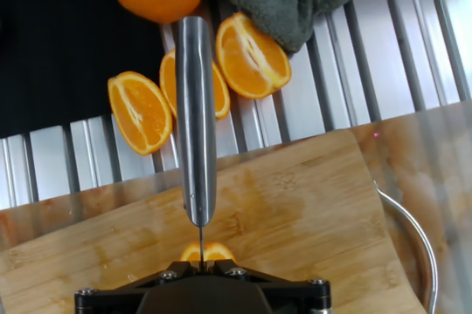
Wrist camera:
What's the grasp width for the orange near <252, 57>? About 0.052 m, judging by the image.
